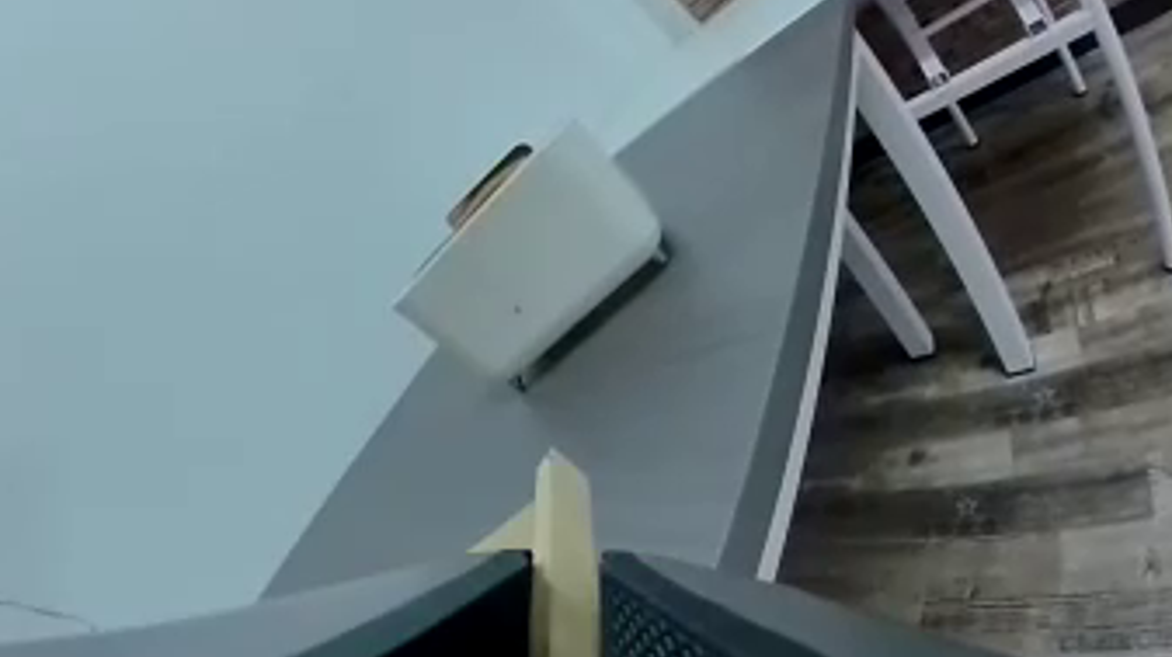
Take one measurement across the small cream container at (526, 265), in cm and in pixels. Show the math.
Actual size ≈ 19.7 cm
Opposite edges: (435, 346), (625, 172)
Size in pixels = √((625 - 435)² + (346 - 172)²) = 258 px
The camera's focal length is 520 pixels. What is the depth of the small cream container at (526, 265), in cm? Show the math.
Distance = focal length × actual size / size in pixels = 520 × 19.7 / 258 = 39.7 cm
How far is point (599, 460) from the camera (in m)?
0.276
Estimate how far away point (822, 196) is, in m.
0.299
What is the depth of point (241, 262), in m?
0.799
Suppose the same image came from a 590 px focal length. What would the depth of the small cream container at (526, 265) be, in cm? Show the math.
Distance = focal length × actual size / size in pixels = 590 × 19.7 / 258 = 45.1 cm
